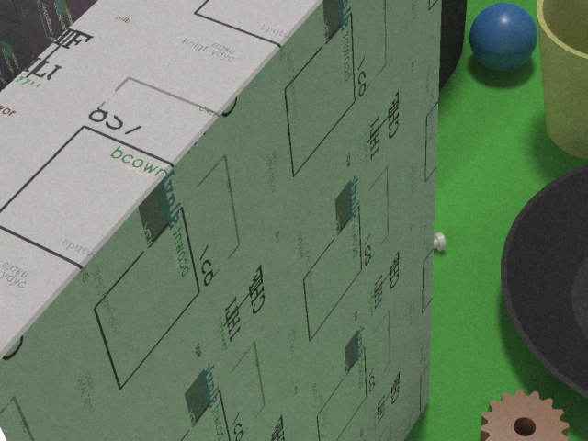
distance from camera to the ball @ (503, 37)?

27.9 inches

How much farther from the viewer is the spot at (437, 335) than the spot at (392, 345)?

4.4 inches

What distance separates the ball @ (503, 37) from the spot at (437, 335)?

7.6 inches

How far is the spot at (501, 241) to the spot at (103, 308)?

15.6 inches

